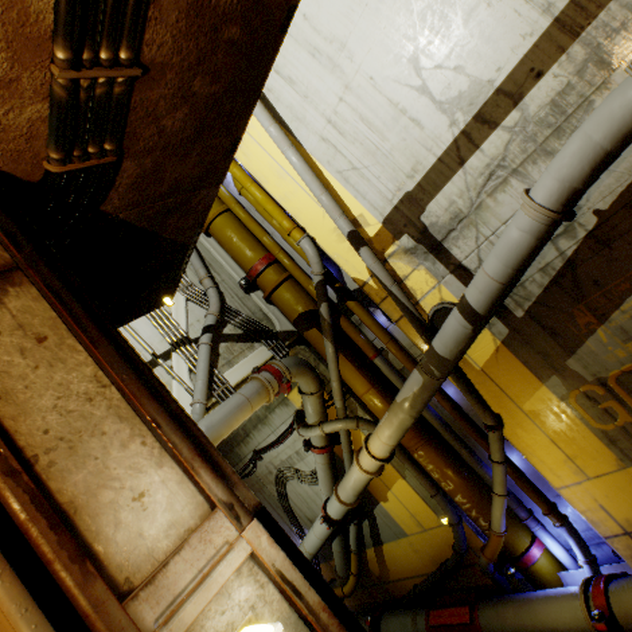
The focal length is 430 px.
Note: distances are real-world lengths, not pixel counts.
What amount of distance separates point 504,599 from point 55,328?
9884 millimetres

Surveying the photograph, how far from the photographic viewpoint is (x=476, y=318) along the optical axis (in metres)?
5.97

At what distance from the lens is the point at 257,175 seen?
868cm

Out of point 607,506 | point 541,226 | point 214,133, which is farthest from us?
point 607,506

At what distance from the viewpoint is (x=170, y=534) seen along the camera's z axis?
1.64 metres

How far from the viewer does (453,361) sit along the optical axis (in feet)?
21.5

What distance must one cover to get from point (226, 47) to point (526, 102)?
4.50m

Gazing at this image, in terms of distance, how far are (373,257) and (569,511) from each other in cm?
615

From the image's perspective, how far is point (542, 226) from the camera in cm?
497

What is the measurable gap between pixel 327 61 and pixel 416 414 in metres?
6.08

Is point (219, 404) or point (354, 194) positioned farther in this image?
point (219, 404)

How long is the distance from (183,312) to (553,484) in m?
7.63

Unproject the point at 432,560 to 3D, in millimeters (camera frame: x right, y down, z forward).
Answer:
(2789, 5828, 10834)

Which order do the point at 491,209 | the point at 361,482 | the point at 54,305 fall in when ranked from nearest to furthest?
the point at 54,305
the point at 491,209
the point at 361,482

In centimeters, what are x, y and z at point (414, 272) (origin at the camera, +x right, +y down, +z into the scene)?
(174, -80, 758)

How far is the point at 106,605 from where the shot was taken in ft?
4.59

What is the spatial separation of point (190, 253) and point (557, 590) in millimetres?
8423

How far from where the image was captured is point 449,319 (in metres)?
6.32

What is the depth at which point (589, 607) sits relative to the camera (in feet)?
23.6

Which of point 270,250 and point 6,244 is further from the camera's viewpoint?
point 270,250

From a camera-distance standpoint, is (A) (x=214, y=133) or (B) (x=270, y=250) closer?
(A) (x=214, y=133)

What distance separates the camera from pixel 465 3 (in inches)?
211

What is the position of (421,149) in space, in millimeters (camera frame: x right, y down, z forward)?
(1636, -2601, 6550)
